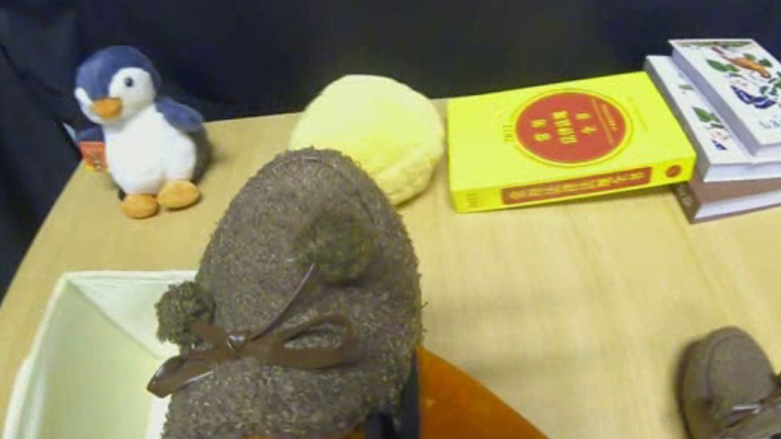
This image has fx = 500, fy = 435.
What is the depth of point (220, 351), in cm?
10.7
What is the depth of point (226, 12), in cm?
71.0
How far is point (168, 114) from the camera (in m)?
0.54
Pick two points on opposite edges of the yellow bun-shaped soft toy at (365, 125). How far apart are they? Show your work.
Physical size: about 15.0 cm
Opposite edges: (316, 98), (436, 164)
Apparent size = sqrt((436 - 316)^2 + (164 - 98)^2) = 137 px
